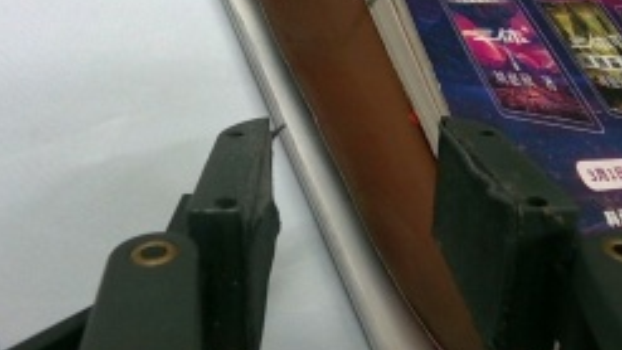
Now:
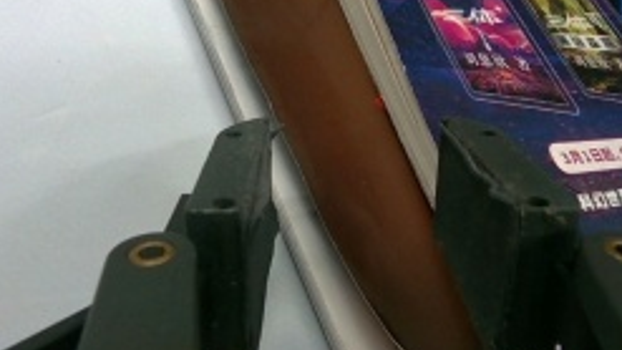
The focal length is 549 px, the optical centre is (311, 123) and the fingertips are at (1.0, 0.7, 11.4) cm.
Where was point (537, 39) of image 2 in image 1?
[562, 59]
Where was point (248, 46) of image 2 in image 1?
[293, 63]
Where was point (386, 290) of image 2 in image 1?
[426, 299]
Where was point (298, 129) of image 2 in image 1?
[341, 143]
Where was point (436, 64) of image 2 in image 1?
[468, 82]
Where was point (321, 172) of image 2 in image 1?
[363, 184]
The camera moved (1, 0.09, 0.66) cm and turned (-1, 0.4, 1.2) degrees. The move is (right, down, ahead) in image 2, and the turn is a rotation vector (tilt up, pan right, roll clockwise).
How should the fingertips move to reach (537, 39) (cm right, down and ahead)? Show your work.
Same point in image 1: (562, 59)
Lens distortion: small, but there's too little parallax to triangulate reliably
Estimated depth ≈ 18.8 cm
Right of the camera = (x - centre x) · depth / focal length = (537 - 311) · 18.8 / 549 = 7.7 cm
Down from the camera = (y - centre y) · depth / focal length = (39 - 123) · 18.8 / 549 = -2.9 cm
From the fingertips = (right, down, depth) - fingertips = (7.7, -2.9, 18.8) - (1.0, 0.7, 11.4) = (6.7, -3.6, 7.4) cm
Between the fingers? no
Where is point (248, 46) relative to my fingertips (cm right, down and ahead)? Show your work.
Same point in image 1: (293, 63)
Lens distortion: small
Corrected for the turn = (293, 63) rotated by (1, -0.4, -1.2) degrees = (288, 54)
Parallax in x = 288 - 248 = 40 px
Pixels from centre = 288 - 311 = -23 px
Depth = (focal length · move right - pixels from centre · move ahead) / parallax = (549 · 1 - (-23) · 0.66) / 40 = (549 - (-15.18)) / 40 = 564.18 / 40 = 14.1 cm
Right of the camera = (x - centre x) · depth / focal length = (248 - 311) · 14.1 / 549 = -1.6 cm
Down from the camera = (y - centre y) · depth / focal length = (46 - 123) · 14.1 / 549 = -2.0 cm
From the fingertips = (right, down, depth) - fingertips = (-1.6, -2.0, 14.1) - (1.0, 0.7, 11.4) = (-2.6, -2.7, 2.7) cm
Between the fingers? no
